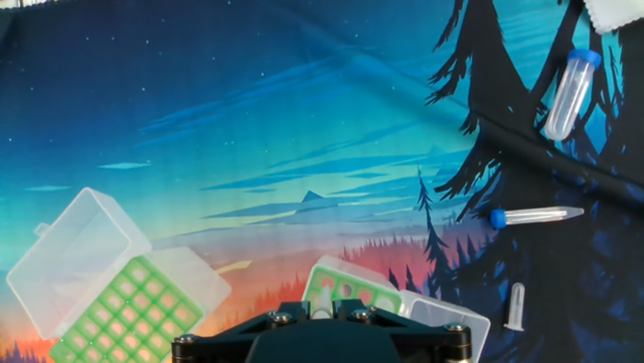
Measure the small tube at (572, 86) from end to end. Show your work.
True size ~ 10.6 cm
Endpoints: (550, 138), (588, 50)
Size in the image = sqrt((588 - 550)**2 + (138 - 50)**2) = 96 px
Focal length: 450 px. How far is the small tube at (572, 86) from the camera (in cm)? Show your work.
Depth = focal length * true size / size in the image = 450 * 10.6 / 96 = 49.7 cm
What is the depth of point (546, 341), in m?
0.534
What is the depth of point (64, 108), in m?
0.564
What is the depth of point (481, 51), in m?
0.548
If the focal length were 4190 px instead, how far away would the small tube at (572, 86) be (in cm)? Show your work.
Depth = focal length * true size / size in the image = 4190 * 10.6 / 96 = 462.6 cm
